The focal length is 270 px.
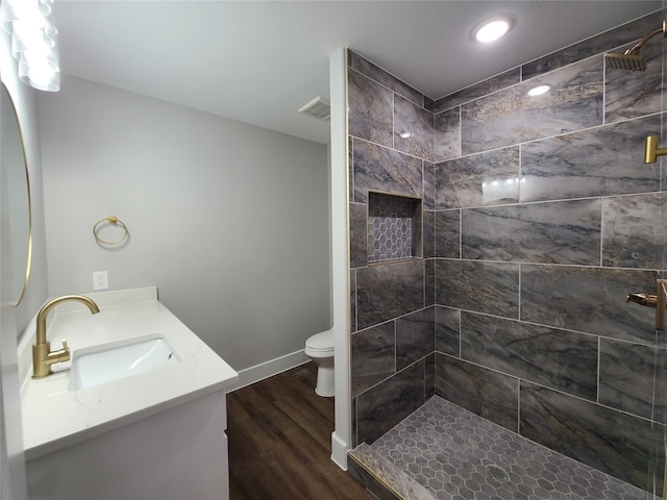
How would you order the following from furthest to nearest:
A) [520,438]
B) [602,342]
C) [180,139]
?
[180,139], [520,438], [602,342]

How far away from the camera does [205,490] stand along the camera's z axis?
0.93 m

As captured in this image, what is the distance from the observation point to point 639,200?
131cm

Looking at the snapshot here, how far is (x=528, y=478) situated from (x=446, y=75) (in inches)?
93.4

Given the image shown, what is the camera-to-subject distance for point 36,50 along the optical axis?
3.32 ft

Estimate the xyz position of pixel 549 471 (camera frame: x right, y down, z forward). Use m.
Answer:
(1.17, 1.20, 1.46)

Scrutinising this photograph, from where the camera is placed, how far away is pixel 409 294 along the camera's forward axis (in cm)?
187

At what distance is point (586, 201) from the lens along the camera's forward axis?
4.74 feet

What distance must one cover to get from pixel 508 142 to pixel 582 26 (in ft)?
1.89

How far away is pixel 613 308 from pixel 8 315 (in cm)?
222

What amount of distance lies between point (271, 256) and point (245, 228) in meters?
0.37

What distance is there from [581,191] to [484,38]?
964 millimetres

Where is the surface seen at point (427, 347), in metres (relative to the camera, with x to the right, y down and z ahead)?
(0.71, 0.74, 2.02)

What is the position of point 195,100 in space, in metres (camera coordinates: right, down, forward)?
(-1.01, -1.10, 1.97)

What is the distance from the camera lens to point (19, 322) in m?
1.07

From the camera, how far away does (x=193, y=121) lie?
2.09 metres

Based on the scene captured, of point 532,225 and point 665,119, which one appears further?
point 532,225

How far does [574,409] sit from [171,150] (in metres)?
3.08

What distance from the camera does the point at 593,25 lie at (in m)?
1.33

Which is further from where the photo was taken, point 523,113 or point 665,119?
point 523,113

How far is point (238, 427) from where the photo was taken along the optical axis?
1.86 meters

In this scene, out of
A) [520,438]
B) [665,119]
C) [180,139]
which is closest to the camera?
[665,119]

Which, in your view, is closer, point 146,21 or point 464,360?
point 146,21
